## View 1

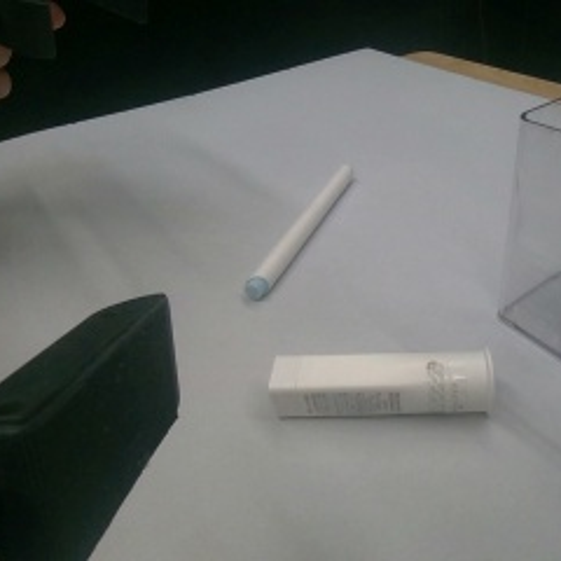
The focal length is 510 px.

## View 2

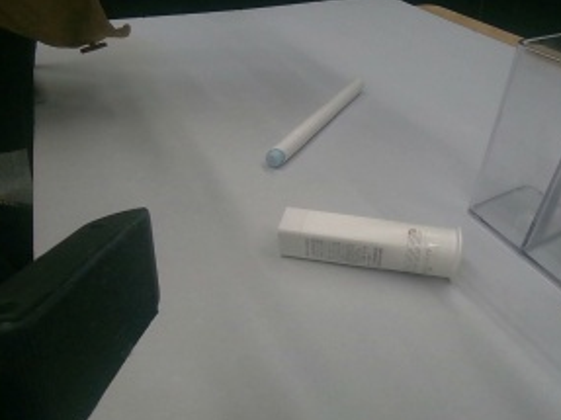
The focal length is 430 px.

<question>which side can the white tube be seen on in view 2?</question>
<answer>right</answer>
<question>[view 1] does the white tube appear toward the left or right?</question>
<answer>right</answer>
